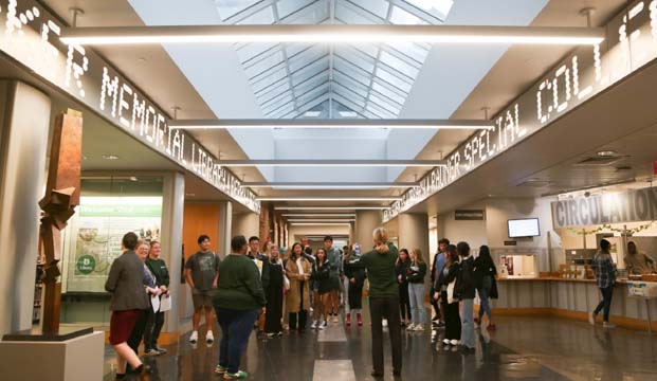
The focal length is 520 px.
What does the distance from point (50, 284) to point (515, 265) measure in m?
11.4

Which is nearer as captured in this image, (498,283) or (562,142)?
(562,142)

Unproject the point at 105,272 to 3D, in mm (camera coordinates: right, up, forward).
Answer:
(-3604, -1324, 8367)

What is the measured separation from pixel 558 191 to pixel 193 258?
28.9ft

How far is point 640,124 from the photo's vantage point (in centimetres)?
617

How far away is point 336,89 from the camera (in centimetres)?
1742

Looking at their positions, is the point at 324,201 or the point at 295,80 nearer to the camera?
the point at 295,80

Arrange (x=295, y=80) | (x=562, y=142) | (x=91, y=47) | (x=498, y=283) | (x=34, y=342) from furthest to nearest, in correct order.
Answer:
(x=295, y=80)
(x=498, y=283)
(x=562, y=142)
(x=91, y=47)
(x=34, y=342)

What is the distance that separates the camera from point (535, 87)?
6.39 m

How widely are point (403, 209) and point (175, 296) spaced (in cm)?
936

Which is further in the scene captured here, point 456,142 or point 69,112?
point 456,142

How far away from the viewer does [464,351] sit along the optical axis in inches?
283

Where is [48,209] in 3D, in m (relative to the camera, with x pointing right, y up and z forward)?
(-2.28, -0.15, 4.21)

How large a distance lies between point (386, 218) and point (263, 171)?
25.0ft

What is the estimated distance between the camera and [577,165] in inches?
352

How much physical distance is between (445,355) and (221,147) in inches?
234

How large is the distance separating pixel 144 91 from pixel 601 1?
5.25 m

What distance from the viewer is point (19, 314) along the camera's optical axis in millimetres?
4266

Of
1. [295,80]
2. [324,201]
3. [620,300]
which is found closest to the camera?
[620,300]

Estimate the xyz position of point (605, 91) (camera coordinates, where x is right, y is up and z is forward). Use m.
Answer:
(2.58, 0.92, 4.82)

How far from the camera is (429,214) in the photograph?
57.2ft

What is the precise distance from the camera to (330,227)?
1271 inches

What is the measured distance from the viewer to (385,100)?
15.5m
